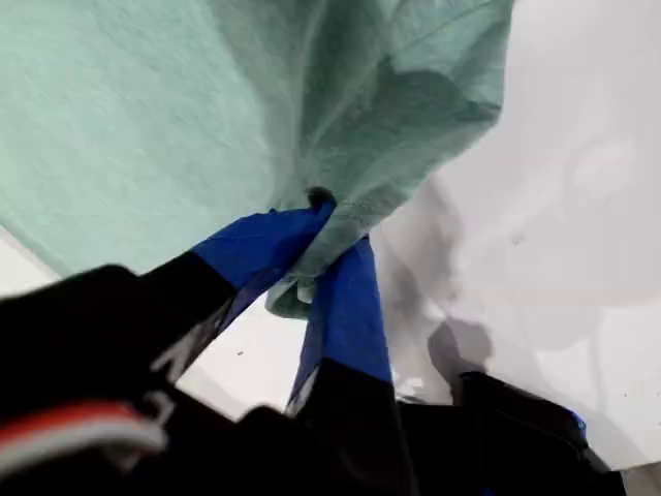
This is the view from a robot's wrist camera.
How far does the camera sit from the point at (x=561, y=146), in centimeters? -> approximately 20.3 centimeters
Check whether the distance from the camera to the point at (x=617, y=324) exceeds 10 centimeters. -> yep
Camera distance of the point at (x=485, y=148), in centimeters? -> approximately 21.3 centimeters
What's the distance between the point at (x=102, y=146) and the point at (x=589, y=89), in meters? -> approximately 0.230 meters
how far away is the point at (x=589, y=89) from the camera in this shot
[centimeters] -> approximately 18.7 centimeters
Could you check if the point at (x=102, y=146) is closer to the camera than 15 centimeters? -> nope
